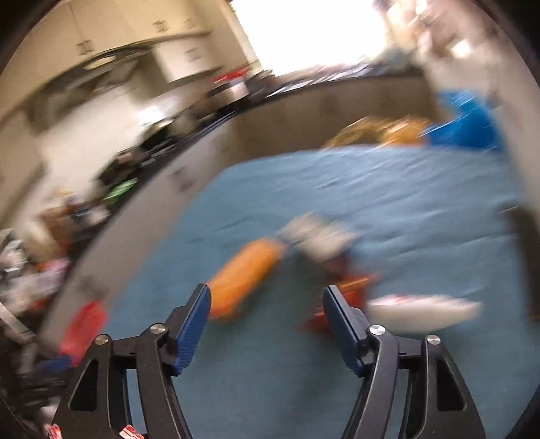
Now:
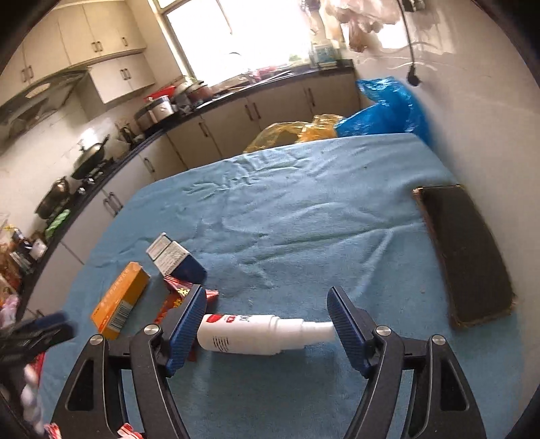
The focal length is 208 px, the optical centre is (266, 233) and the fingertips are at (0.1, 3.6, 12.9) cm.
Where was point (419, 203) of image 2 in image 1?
[511, 221]
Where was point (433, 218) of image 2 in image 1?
[523, 236]
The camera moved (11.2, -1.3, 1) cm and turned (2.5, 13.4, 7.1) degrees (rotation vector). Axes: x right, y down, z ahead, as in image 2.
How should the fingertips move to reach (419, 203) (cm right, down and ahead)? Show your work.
In image 1: (511, 221)
Lens distortion: too large to triangulate
Estimated depth ≈ 17.8 cm
Right of the camera ≈ 16.6 cm
Down from the camera ≈ -3.3 cm
Offset = (right, down, depth) - fingertips = (16.6, -3.3, 17.8) - (0.1, 3.6, 12.9) = (16.5, -6.9, 4.9) cm
Would the fingertips close on that exact spot? no
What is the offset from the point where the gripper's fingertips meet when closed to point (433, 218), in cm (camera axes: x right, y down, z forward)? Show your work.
In image 1: (523, 236)
Lens distortion: too large to triangulate
Estimated depth ≈ 15.9 cm
Right of the camera ≈ 17.0 cm
Down from the camera ≈ -1.4 cm
Offset = (right, down, depth) - fingertips = (17.0, -1.4, 15.9) - (0.1, 3.6, 12.9) = (16.9, -5.0, 3.0) cm
Would the fingertips close on that exact spot? no
